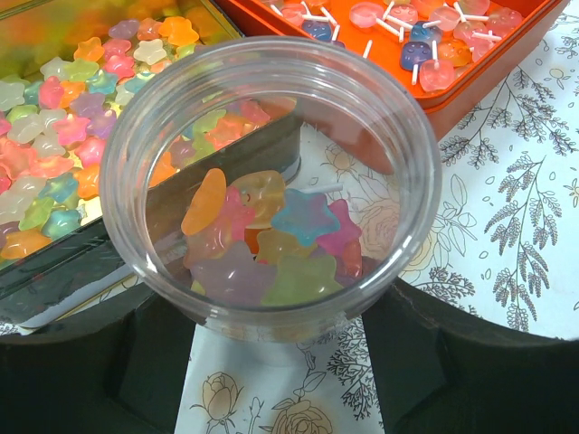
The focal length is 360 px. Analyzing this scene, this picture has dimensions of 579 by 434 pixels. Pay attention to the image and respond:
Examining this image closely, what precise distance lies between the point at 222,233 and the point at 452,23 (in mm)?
242

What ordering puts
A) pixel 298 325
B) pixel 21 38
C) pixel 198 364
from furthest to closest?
pixel 21 38 > pixel 198 364 > pixel 298 325

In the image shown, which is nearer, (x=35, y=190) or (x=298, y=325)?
(x=298, y=325)

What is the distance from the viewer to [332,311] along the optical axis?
0.226 feet

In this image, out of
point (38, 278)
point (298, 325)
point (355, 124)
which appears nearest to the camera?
point (298, 325)

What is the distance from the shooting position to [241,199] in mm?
118

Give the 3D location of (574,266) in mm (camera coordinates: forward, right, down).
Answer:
(180, 150, 24)

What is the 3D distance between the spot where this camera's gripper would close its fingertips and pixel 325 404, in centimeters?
6.7

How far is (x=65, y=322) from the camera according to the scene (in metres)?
0.078

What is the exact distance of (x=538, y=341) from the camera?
6.3cm

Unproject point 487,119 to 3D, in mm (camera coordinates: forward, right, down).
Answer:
(221, 129, -63)

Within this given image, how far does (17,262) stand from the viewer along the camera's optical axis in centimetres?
13.0

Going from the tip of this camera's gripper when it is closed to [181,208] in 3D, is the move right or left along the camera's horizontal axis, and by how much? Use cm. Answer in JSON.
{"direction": "left", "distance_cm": 2.9}

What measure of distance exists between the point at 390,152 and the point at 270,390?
0.399 ft

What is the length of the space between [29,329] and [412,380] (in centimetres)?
17.8

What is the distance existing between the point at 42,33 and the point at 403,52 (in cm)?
23.5

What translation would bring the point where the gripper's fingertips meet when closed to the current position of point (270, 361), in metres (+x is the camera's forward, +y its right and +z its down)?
(0.014, -0.004, 0.047)

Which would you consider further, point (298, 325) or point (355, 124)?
point (355, 124)

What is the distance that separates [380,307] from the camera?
0.365 ft

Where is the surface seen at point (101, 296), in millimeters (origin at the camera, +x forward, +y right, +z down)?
(179, -92, 39)

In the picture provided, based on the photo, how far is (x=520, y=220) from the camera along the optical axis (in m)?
0.192

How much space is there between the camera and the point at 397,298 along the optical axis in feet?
0.315

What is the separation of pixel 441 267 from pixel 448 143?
0.080 m

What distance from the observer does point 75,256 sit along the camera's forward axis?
5.55 inches

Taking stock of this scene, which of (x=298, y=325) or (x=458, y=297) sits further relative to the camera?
(x=458, y=297)

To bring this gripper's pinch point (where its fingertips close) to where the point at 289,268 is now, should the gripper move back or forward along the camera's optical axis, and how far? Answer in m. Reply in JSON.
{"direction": "back", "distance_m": 0.052}

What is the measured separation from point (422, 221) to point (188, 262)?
6.3 cm
